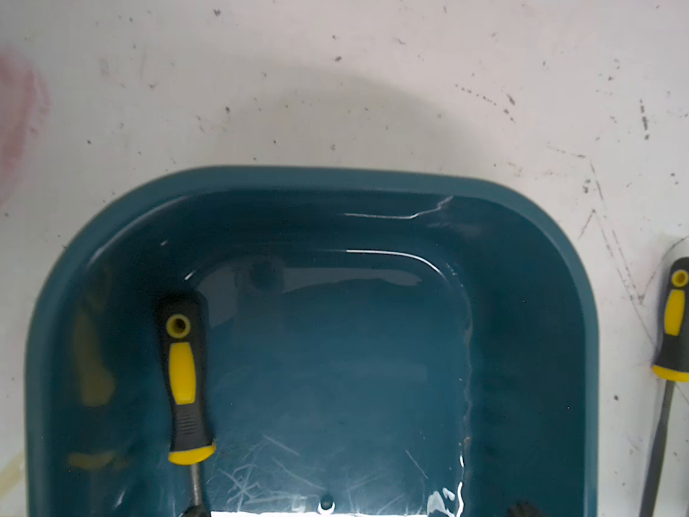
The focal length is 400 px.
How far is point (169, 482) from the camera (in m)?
0.160
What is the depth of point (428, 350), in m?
0.188
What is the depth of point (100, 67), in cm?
15.4
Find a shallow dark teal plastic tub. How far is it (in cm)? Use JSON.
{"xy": [396, 293], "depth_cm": 18.2}
